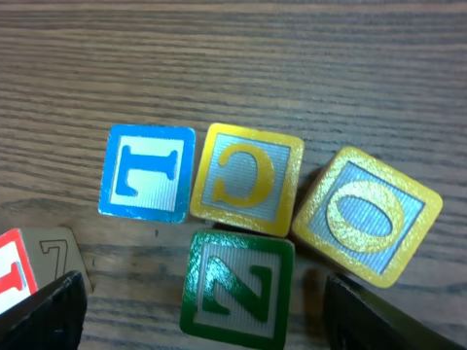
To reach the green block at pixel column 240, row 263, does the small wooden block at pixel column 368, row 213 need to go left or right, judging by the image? left
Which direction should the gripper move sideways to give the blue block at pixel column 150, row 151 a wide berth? right
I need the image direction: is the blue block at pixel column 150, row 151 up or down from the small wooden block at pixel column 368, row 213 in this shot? up
